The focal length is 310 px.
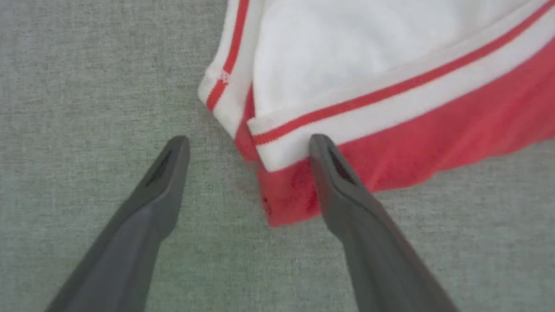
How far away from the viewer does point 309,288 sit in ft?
0.387

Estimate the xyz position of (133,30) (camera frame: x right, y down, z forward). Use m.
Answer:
(-0.057, -0.050, 0.109)

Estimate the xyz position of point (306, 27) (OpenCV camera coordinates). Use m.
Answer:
(0.011, -0.046, 0.107)

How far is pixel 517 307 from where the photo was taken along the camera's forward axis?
0.121m

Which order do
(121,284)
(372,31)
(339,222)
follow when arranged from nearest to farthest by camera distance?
(121,284) < (339,222) < (372,31)

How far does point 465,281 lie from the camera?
0.119 m

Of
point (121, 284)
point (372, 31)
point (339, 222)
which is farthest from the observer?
point (372, 31)

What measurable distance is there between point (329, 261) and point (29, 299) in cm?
12.1

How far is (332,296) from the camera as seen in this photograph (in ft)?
0.389

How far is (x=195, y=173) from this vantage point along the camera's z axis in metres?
0.113

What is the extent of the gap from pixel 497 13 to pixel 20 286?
0.693 ft

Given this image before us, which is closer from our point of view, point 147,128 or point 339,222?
point 339,222

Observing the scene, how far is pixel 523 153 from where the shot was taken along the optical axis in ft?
0.378

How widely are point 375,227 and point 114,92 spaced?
10.2 centimetres

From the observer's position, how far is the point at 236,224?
11.5 cm

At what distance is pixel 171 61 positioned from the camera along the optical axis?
0.361 feet

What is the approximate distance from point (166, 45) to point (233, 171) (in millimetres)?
56

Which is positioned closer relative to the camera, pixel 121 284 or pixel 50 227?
pixel 121 284

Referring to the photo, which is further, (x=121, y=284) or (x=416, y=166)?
(x=416, y=166)

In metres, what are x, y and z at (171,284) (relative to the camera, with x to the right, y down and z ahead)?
(-0.041, 0.049, 0.116)

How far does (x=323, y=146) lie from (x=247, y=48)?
0.045 metres

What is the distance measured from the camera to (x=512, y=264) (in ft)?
0.391

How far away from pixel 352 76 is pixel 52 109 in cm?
11.8
